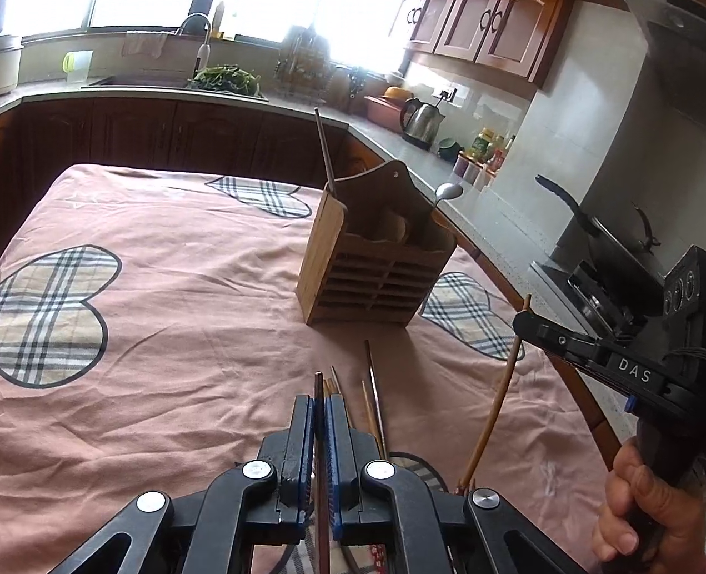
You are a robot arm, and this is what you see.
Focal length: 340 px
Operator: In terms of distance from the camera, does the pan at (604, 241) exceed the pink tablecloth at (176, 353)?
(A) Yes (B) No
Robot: (A) Yes
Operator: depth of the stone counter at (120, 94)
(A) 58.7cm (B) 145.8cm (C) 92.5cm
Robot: (C) 92.5cm
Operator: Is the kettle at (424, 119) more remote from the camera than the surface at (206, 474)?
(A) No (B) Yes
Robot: (B) Yes
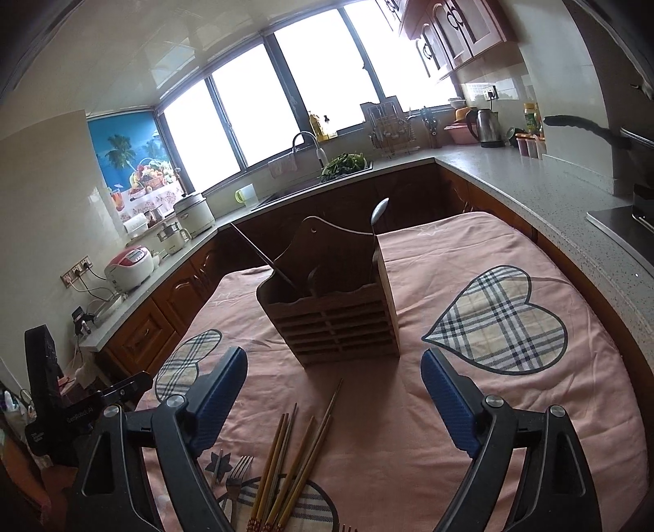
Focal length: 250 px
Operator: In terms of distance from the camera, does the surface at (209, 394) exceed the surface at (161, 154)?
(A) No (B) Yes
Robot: (A) No
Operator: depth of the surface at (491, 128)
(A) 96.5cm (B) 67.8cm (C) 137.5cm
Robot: (A) 96.5cm
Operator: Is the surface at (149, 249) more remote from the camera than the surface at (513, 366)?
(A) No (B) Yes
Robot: (B) Yes
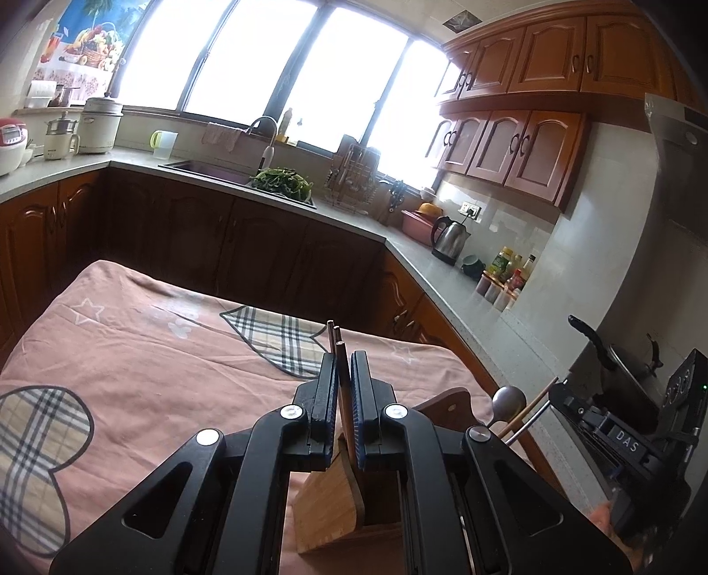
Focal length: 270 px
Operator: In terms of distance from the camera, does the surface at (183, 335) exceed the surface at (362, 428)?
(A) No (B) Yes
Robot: (B) Yes
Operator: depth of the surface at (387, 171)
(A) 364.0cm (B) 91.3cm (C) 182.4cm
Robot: (C) 182.4cm
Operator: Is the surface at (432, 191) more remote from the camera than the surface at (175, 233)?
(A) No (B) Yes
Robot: (B) Yes
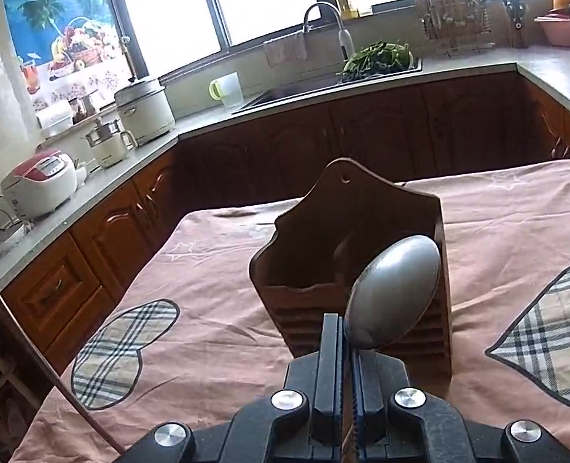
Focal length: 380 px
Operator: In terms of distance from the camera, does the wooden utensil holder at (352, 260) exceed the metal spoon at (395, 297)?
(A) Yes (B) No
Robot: (A) Yes
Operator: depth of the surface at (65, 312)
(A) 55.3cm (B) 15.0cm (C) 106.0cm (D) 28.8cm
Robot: (C) 106.0cm
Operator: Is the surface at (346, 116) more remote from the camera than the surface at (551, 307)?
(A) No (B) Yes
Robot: (B) Yes
